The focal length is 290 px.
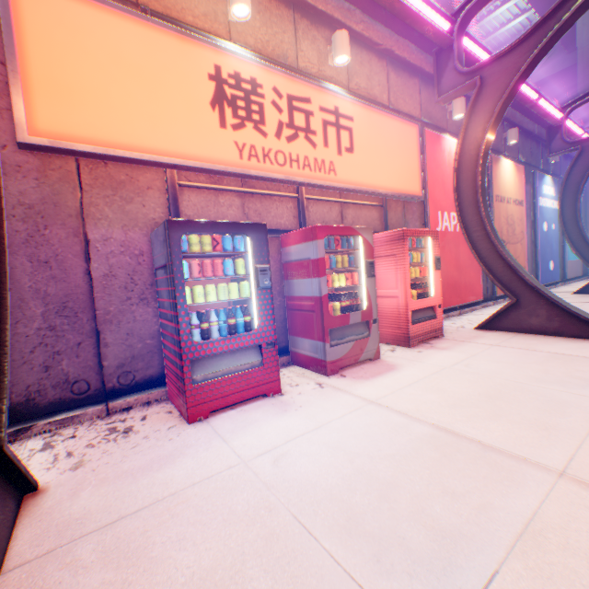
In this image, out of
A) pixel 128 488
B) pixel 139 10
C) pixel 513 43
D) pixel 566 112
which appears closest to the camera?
pixel 128 488

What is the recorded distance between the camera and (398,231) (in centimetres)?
502

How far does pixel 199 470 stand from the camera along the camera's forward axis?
7.24 ft

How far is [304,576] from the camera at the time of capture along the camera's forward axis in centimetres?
137

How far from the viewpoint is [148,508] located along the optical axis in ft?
6.14

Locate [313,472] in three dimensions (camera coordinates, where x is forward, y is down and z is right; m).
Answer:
(2.08, 1.26, 0.13)

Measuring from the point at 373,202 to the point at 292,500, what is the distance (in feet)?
18.3

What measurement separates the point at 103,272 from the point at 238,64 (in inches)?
131

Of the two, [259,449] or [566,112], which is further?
[566,112]

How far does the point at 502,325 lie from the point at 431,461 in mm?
4745

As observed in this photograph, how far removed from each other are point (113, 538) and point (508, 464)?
2514 mm

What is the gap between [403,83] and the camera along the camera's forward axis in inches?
260

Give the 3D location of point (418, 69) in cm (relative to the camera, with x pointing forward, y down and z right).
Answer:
(675, -516, 284)

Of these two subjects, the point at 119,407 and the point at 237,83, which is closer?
the point at 119,407

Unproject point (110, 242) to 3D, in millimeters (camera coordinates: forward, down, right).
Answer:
(3461, -611, -2158)

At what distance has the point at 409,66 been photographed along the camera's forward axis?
664 cm

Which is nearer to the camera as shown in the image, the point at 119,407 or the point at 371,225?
the point at 119,407

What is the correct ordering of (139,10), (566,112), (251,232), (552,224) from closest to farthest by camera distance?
1. (251,232)
2. (139,10)
3. (566,112)
4. (552,224)

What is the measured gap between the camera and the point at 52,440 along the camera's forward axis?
2854 mm

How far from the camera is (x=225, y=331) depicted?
3.34m

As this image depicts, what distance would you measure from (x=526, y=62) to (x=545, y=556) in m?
6.80

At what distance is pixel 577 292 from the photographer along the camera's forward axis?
32.9 ft

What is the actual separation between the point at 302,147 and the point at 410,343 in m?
3.73
